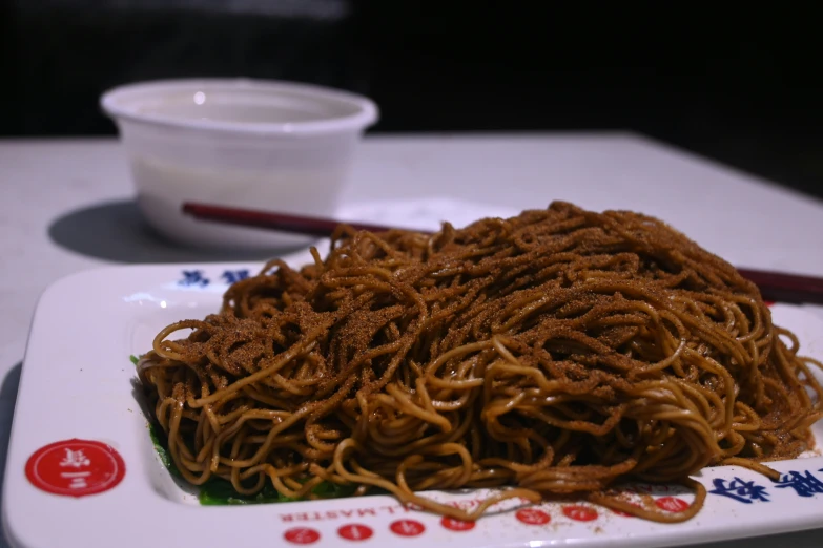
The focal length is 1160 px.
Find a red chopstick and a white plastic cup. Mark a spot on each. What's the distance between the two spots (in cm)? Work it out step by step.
Red chopstick: pixel (273, 220), depth: about 48.3 cm
White plastic cup: pixel (238, 152), depth: about 49.9 cm
Offset across the image: about 3.5 cm
Depth offset = 49.9 - 48.3 = 1.6 cm
Distance = sqrt(offset across the image^2 + depth offset^2) = sqrt(3.5^2 + 1.6^2) = 3.8 cm
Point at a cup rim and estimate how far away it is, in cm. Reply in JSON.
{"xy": [262, 128], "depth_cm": 49.4}
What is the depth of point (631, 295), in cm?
38.1
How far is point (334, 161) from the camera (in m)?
0.522
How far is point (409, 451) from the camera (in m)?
0.358
